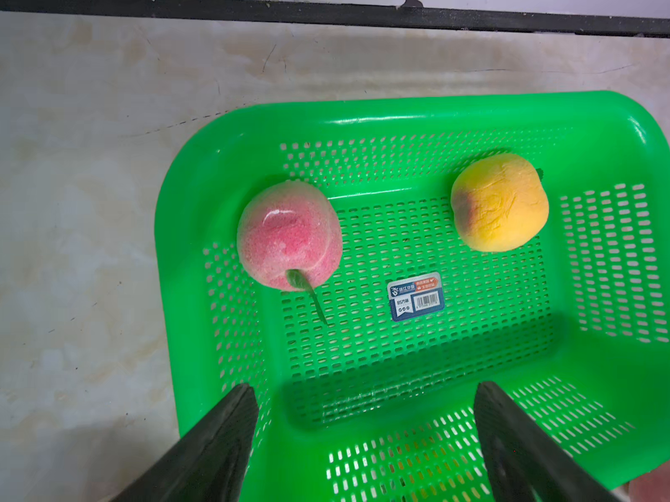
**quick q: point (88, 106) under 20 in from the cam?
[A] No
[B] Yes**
B

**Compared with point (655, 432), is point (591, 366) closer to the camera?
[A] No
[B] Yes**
A

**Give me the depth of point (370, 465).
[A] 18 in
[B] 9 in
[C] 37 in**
B

